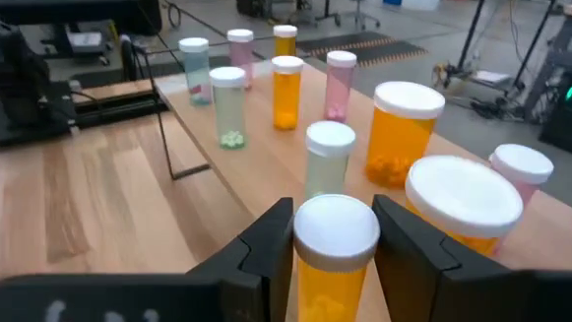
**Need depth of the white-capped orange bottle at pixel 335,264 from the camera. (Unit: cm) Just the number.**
8.5

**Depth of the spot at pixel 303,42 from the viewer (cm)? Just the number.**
379.0

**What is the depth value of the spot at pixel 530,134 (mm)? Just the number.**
2322

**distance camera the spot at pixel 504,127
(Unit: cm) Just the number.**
239.8

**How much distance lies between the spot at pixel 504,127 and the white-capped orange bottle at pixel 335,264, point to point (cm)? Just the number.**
288.6

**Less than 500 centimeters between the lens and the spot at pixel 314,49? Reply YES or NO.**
YES.

